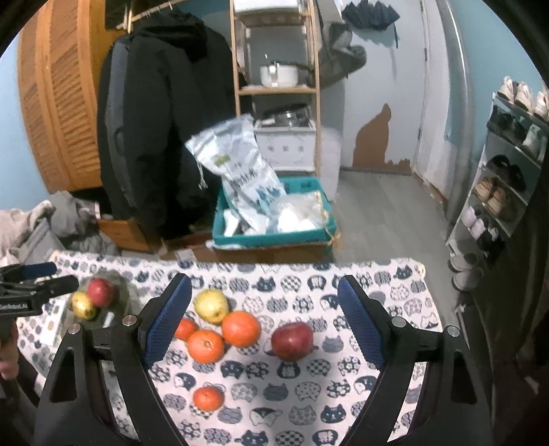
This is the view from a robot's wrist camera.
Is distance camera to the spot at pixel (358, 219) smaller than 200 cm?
Yep.
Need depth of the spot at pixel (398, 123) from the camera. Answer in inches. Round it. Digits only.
53
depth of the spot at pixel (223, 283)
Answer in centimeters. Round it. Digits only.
43
